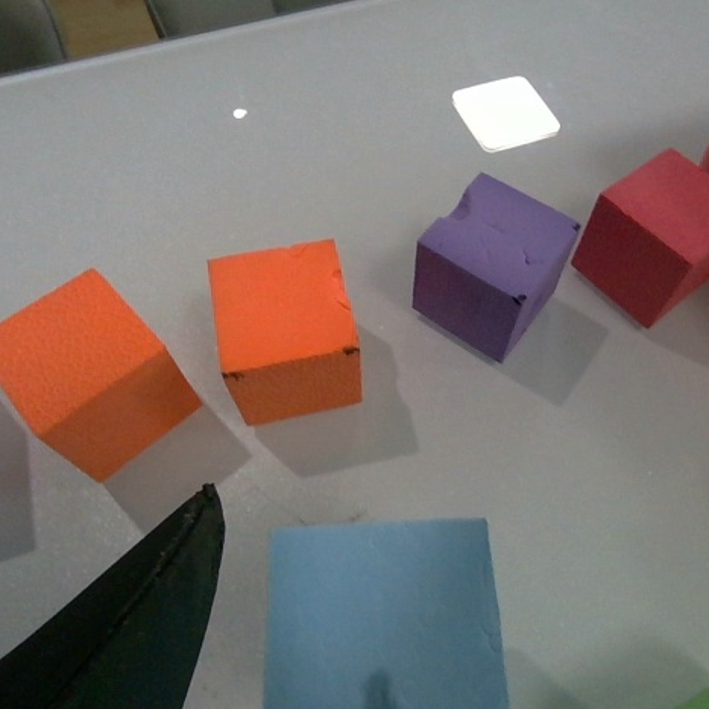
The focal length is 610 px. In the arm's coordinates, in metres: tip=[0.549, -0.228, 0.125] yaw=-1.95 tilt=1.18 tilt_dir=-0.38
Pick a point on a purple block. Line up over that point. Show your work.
Purple block: pixel (492, 260)
Where the gripper would land: (421, 595)
Offset right in the image ≈ 0.038 m
Offset up in the image ≈ 0.162 m
Image right, in the arm's axes = (cos(yaw), sin(yaw)) = (cos(-1.95), sin(-1.95)) = (-0.370, -0.929)
Image up, in the arm's axes = (-sin(yaw), cos(yaw)) = (0.929, -0.370)
Move = offset right × image right + offset up × image up = 0.038 × (-0.370, -0.929) + 0.162 × (0.929, -0.370) = (0.136, -0.095) m
Target = tip + move = (0.549, -0.228) + (0.136, -0.095) = (0.685, -0.323) m
Distance to move = √(0.136² + (-0.095)²) = 0.166 m
Already lined up (within 0.02 m)? 0.166 ≥ 0.02, so no
